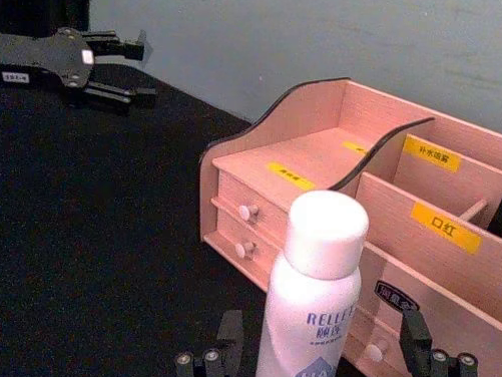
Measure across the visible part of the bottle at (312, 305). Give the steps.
Real size ≈ 4.1 cm
Opposite edges: (266, 297), (352, 312)
Size in pixels = √((352 − 266)² + (312 − 297)²) = 87 px
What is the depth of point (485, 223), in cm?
30.7
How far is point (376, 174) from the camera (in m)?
0.324
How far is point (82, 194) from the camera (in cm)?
40.7
